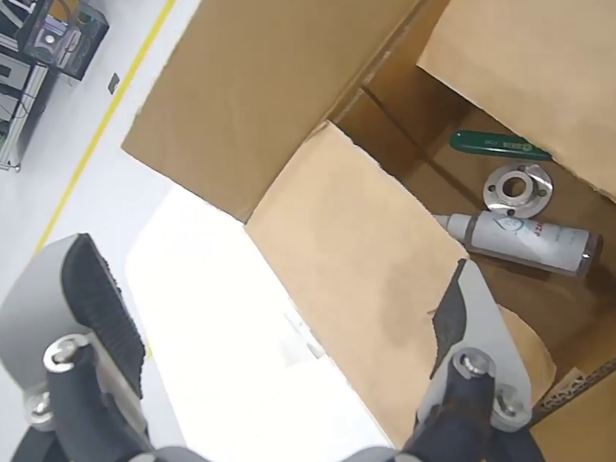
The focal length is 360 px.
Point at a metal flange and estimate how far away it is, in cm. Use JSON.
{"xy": [515, 188], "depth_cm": 32.9}
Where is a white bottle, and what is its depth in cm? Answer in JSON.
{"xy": [522, 238], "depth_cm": 30.3}
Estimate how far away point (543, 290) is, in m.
0.31
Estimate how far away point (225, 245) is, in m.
0.56
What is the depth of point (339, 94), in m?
0.28
